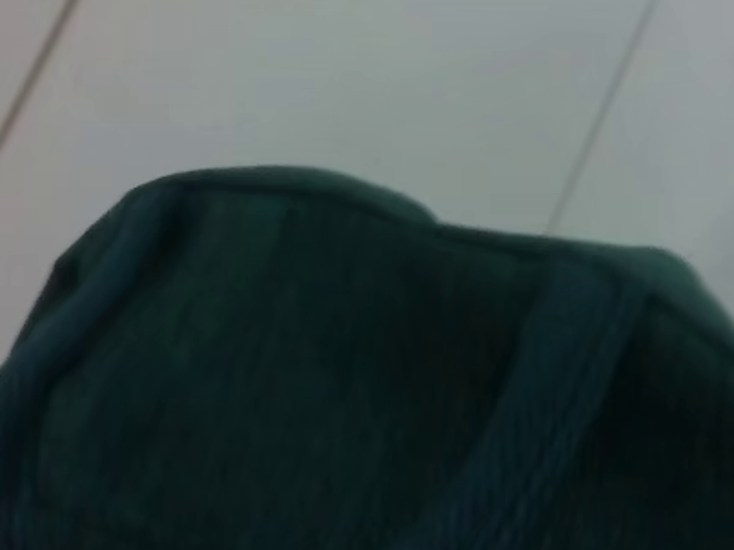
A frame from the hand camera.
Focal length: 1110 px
In the depth comparison of the surface at <201, 44> and the surface at <529, 148>, the closer one is the surface at <201, 44>.
From the lens, the surface at <591, 115> is about 769 millimetres away.
Measured from the camera, the farther of the surface at <392, 115> and the surface at <709, 246> is the surface at <709, 246>.
The direct distance between the surface at <346, 97> and the surface at <392, 115> works out to 37 millimetres.
